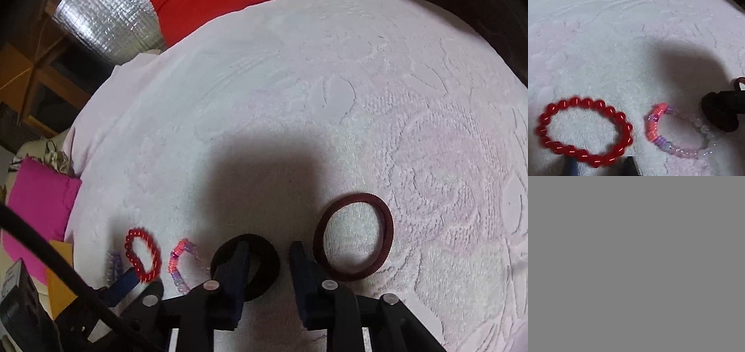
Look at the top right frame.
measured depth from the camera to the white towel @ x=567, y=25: 21.0 cm
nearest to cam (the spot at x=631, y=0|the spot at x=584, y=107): the spot at x=584, y=107
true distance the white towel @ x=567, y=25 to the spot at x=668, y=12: 16.2 cm
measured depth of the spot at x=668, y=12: 28.8 cm
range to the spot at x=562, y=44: 18.6 cm
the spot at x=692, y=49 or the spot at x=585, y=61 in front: the spot at x=585, y=61
